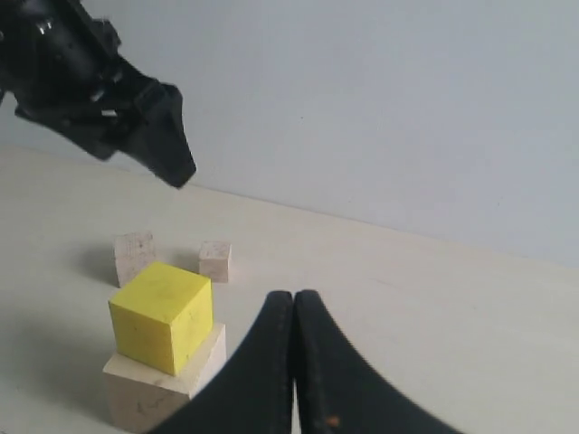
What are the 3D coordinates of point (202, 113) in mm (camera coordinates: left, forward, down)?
(146, 758, -146)

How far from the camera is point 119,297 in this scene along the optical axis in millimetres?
373

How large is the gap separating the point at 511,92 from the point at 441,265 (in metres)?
0.255

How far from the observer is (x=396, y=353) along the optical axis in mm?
510

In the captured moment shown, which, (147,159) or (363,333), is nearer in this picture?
(147,159)

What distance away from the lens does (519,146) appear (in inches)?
24.12

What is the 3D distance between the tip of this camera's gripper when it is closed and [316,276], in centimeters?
50.8

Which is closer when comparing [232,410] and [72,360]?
[232,410]

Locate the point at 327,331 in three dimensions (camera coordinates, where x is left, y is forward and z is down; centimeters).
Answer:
(-0.8, 9.3, 2.7)

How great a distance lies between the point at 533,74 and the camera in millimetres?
568

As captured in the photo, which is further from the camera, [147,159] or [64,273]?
[64,273]

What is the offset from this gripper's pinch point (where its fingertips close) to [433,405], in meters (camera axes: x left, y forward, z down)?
(-0.146, 0.336, 0.175)

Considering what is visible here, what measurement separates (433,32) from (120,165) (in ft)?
2.004

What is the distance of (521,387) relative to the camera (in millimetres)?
480

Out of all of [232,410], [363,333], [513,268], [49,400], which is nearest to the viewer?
[232,410]

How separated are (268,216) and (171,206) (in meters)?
0.168

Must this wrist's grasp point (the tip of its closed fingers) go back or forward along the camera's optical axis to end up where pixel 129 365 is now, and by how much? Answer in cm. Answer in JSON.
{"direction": "forward", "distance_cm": 26.5}

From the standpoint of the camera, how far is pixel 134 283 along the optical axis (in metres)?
0.390

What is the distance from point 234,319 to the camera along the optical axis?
54.3cm

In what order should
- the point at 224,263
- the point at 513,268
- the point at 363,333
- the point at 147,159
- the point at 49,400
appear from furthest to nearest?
the point at 513,268
the point at 224,263
the point at 363,333
the point at 49,400
the point at 147,159

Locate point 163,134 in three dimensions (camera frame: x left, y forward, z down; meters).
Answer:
(0.086, 0.307, -0.045)

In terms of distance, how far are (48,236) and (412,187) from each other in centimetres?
55.6

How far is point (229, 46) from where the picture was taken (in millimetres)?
686

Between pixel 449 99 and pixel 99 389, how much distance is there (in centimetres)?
54.9

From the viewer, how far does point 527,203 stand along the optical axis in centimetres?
64.6

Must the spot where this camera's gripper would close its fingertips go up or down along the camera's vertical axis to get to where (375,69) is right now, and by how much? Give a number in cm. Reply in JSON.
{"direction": "up", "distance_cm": 21.7}

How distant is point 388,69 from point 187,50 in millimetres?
317
